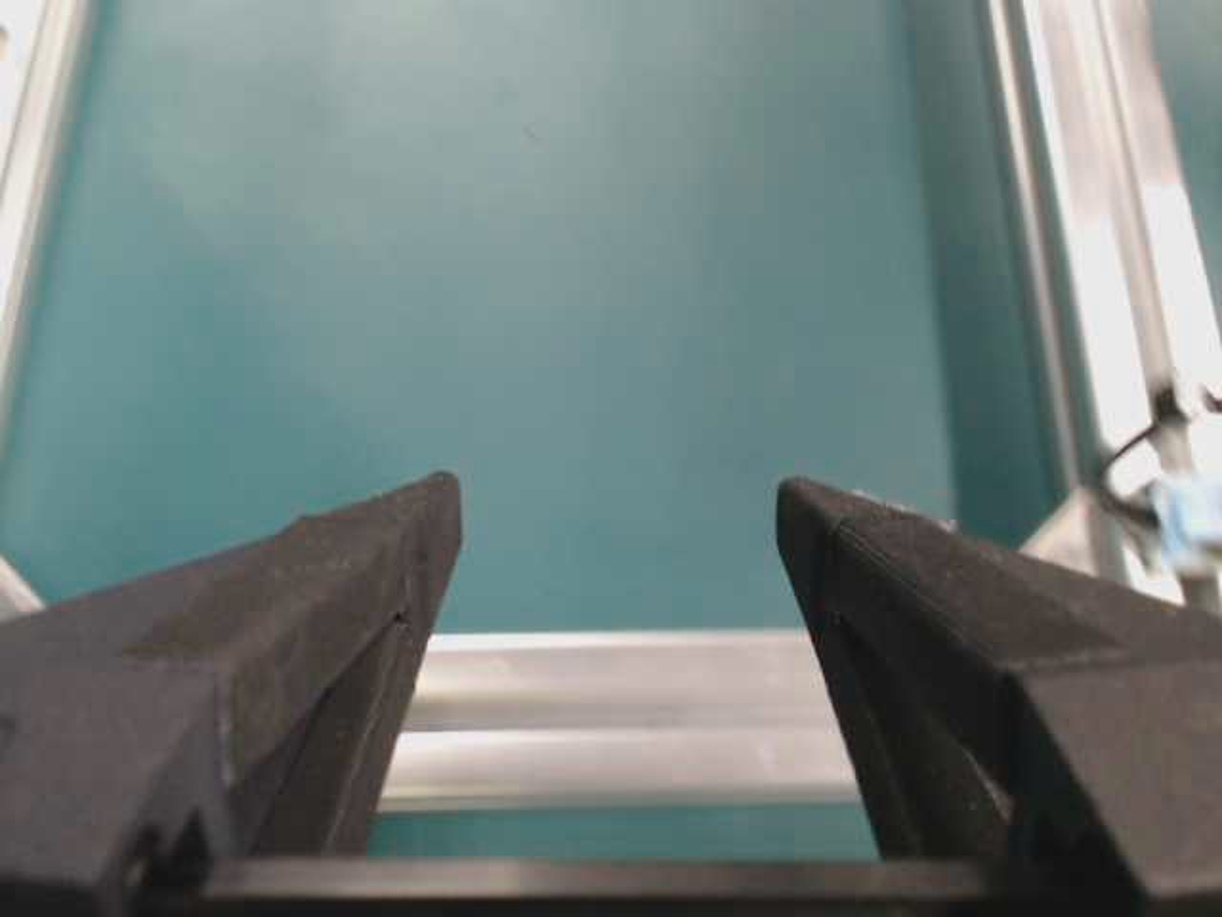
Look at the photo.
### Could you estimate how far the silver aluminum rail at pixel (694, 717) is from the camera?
23.4 centimeters.

